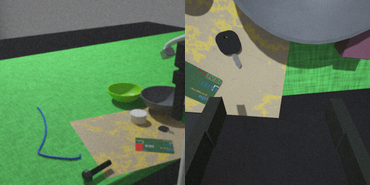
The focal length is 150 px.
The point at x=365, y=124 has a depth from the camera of 1.3 meters.
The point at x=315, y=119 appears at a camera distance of 1.2 meters.
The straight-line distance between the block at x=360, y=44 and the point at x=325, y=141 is 1.5 meters.
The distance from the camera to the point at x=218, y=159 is 1.6 meters.
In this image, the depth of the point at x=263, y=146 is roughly 1.5 meters.
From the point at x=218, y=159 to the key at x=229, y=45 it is 1.8 meters.
